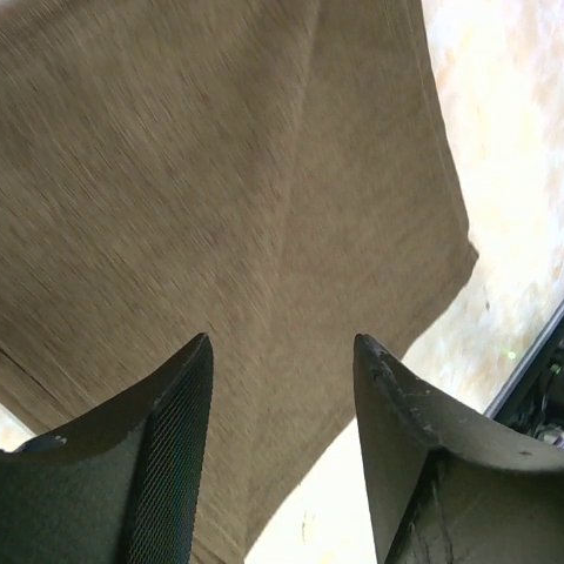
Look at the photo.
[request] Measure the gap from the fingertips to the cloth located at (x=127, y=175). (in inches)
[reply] Roughly 3.4 inches
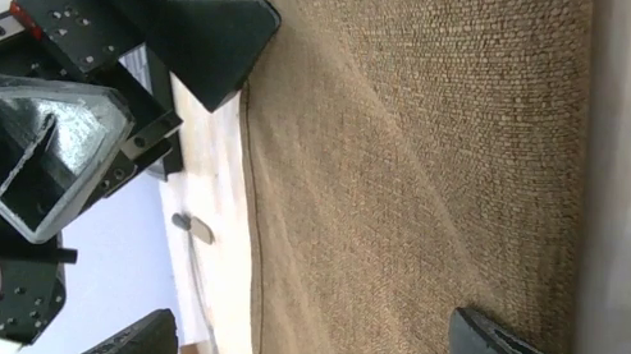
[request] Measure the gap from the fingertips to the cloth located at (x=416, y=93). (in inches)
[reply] Roughly 2.6 inches
